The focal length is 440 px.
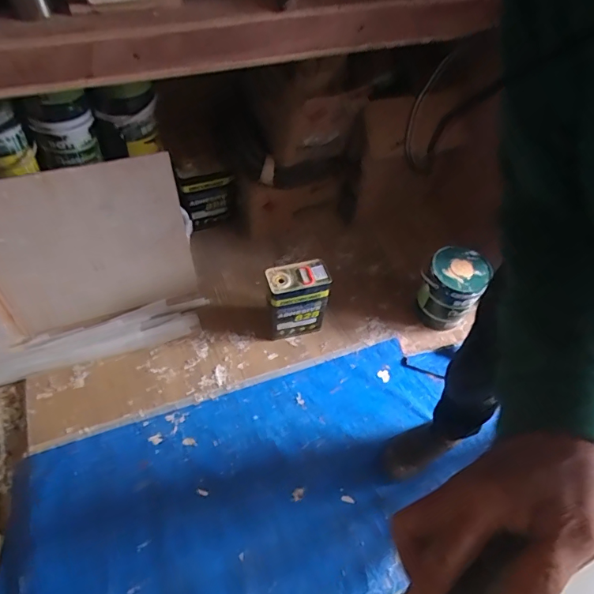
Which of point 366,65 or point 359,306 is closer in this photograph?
point 366,65

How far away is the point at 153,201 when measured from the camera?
1.24 meters

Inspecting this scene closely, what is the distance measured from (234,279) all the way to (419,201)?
684 millimetres

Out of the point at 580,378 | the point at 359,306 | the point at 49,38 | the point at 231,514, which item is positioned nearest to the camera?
the point at 580,378

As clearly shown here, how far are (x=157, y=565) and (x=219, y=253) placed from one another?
0.94m

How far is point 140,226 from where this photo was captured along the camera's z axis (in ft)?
4.20

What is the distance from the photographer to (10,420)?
122.7 centimetres

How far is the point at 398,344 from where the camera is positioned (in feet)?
4.55

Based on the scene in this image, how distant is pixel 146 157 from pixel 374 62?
2.250 feet

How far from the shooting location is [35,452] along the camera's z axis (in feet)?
3.71

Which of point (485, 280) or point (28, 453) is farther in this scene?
point (485, 280)

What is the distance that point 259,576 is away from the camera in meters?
1.00

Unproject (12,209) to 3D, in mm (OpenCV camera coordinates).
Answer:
(-685, -210, 1062)

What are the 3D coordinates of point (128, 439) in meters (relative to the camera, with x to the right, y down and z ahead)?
(-0.443, 0.374, 1.159)

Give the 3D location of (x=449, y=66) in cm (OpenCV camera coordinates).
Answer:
(45.0, -68.1, 130.6)

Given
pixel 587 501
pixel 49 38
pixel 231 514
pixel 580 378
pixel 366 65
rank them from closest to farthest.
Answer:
pixel 587 501
pixel 580 378
pixel 49 38
pixel 231 514
pixel 366 65

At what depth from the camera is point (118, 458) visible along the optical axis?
1126mm

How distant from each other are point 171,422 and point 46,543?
37.3 centimetres

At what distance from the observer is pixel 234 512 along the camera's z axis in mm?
1081

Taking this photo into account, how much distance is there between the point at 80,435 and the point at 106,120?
3.002 feet

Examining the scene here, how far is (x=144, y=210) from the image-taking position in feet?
4.08

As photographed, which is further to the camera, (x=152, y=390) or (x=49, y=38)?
(x=152, y=390)

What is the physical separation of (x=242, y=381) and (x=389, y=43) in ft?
3.13
